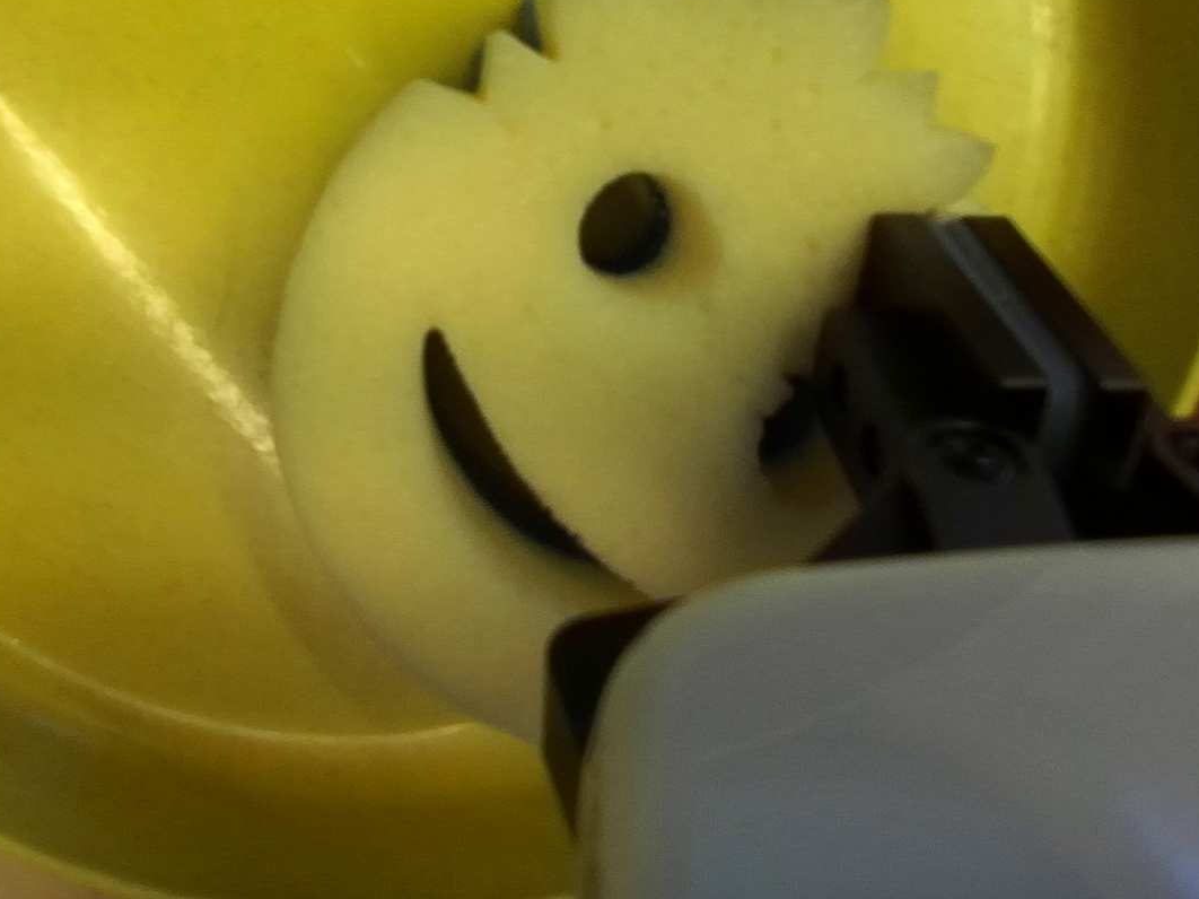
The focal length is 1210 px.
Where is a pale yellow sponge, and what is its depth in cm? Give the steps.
Position in the image: (728, 314)
Edges: (351, 594), (887, 25)
Apparent size = sqrt((887 - 351)**2 + (594 - 25)**2) = 782 px
Actual size ~ 10.1 cm
Distance from the camera = focal length * actual size / apparent size = 1210 * 10.1 / 782 = 15.6 cm
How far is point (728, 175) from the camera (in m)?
0.155
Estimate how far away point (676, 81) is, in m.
0.154
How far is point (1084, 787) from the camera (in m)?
0.065
